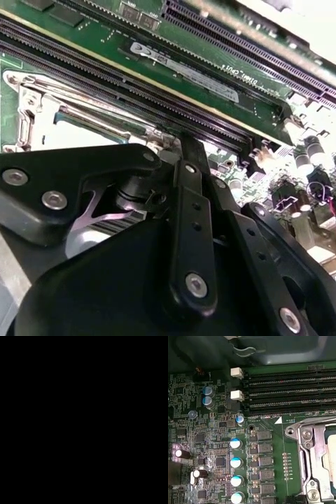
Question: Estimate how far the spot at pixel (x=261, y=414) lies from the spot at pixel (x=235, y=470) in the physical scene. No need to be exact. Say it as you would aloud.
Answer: Fifty millimetres

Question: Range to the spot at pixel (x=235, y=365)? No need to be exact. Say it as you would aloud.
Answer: One hundred ninety-nine millimetres

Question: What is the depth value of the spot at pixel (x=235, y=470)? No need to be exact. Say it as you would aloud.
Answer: One hundred seventy-five millimetres

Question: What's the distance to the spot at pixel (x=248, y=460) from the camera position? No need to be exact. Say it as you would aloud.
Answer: One hundred seventy-five millimetres

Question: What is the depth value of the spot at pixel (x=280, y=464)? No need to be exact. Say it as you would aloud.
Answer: One hundred seventy-one millimetres

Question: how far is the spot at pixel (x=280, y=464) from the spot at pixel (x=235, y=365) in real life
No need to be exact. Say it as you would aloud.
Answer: Ninety-seven millimetres

